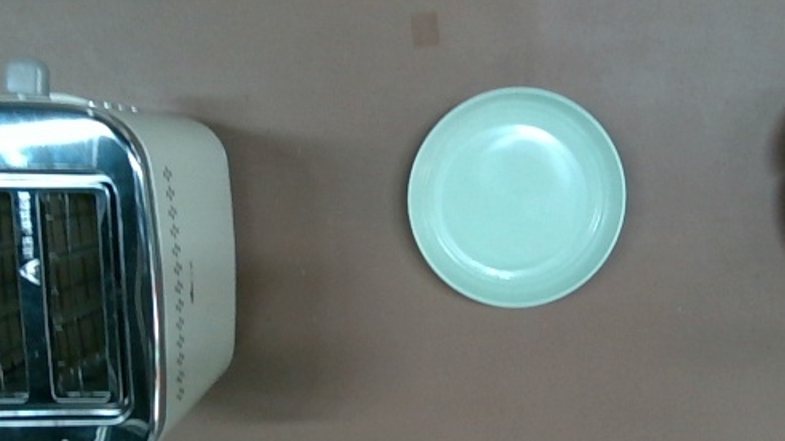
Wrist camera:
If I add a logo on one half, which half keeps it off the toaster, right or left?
right

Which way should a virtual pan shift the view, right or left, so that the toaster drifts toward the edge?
right

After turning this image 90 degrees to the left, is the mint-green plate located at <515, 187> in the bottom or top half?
top

